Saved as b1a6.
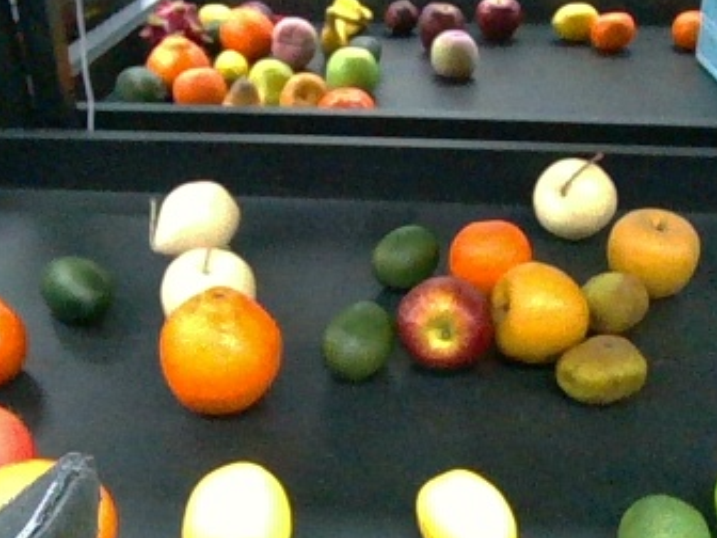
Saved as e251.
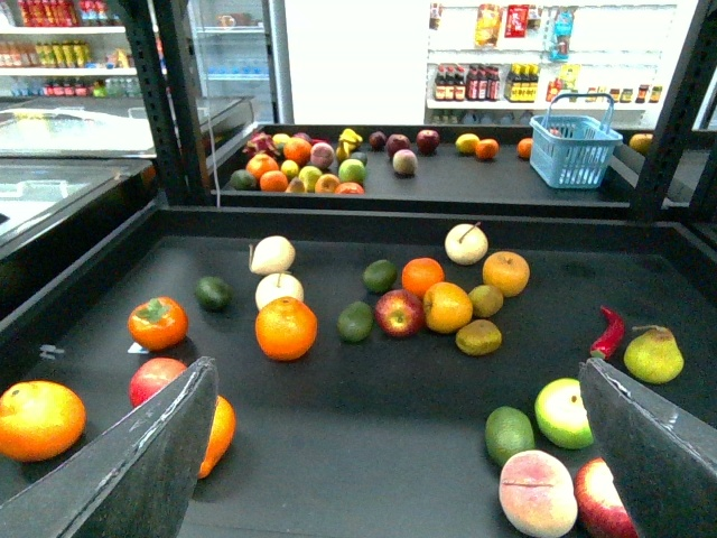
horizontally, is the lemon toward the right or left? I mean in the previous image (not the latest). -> left
